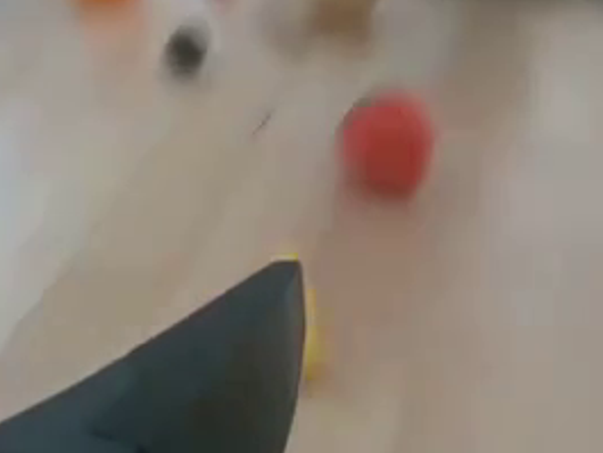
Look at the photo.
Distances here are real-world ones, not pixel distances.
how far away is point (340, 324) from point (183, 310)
6.1 cm
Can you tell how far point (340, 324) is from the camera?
29.7 cm
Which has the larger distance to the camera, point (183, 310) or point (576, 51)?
Point (576, 51)
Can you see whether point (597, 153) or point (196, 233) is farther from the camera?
Point (597, 153)
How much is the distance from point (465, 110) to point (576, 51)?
12.5 cm
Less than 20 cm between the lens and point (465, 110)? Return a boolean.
False
